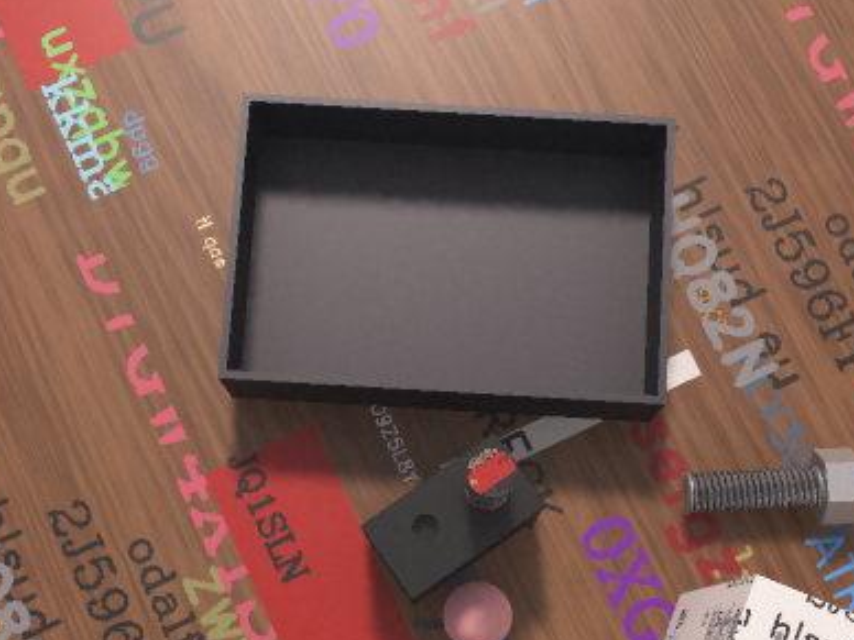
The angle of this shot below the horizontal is 76 deg.
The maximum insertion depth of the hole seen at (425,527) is 6 mm.
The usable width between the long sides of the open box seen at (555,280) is 130 mm.
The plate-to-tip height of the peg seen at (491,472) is 48 mm.
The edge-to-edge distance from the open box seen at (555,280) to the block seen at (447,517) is 19 mm.
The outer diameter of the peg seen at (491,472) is 20 mm.
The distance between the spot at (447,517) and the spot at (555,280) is 145 mm.
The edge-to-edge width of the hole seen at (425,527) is 12 mm.
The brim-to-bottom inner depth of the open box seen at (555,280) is 43 mm.
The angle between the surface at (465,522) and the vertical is 90 deg.
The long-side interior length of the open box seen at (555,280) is 196 mm.
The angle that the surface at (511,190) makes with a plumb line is 90 deg.
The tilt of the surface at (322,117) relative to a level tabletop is 90 deg.
